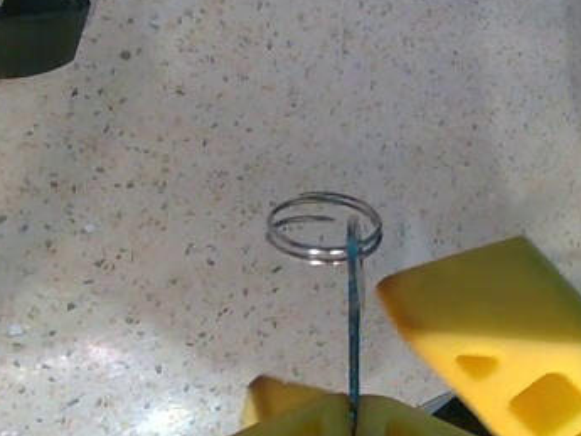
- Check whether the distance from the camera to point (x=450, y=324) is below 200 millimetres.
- Yes
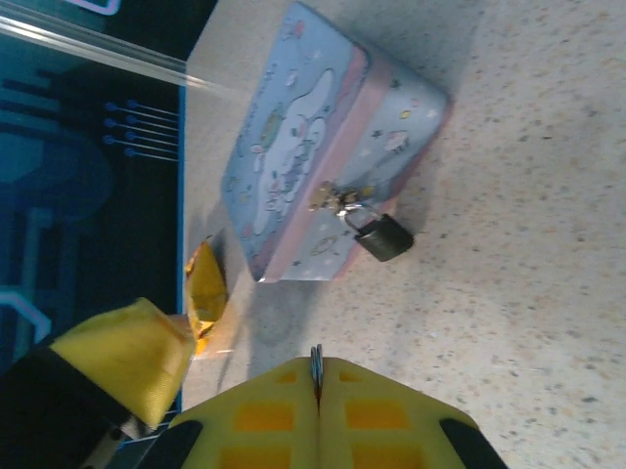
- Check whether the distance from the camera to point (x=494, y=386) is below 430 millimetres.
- Yes
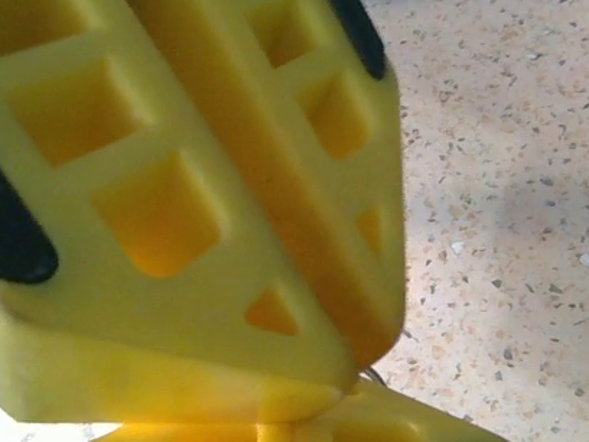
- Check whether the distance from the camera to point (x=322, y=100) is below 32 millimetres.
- No
